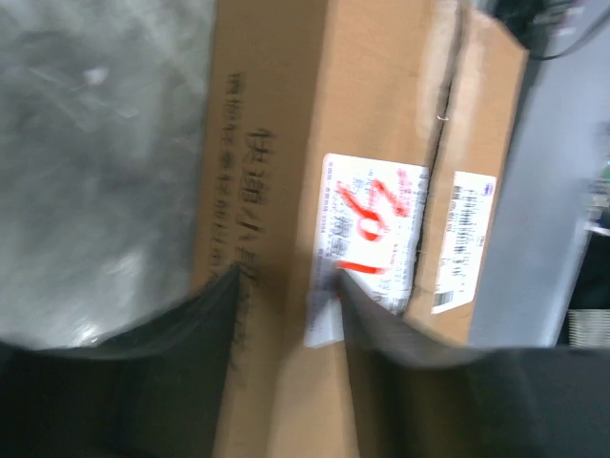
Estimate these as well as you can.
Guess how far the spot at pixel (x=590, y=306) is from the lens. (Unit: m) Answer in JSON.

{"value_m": 0.785}

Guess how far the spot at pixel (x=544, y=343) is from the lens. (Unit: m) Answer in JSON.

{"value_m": 0.694}

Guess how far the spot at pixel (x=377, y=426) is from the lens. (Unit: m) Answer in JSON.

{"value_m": 0.073}

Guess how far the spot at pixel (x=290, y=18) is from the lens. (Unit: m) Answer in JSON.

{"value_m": 0.135}

